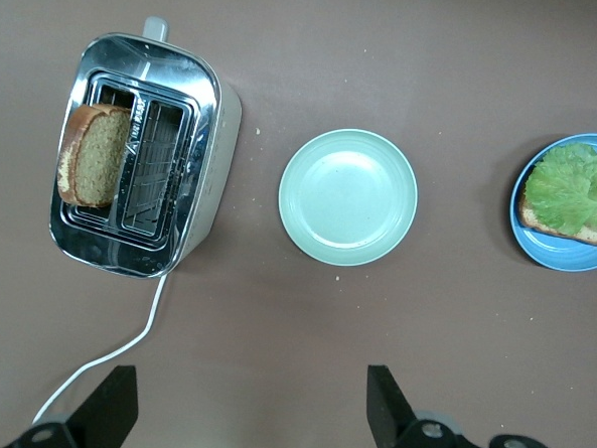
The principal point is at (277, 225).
so where's the toaster relative to the camera? x, y, z please, in mm, axes x right, y down, z forward.
Answer:
[-92, -115, 392]
What translation vector, in mm, points from the camera to the slice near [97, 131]? Axes: x right, y down, z forward.
Answer:
[-174, -91, 373]
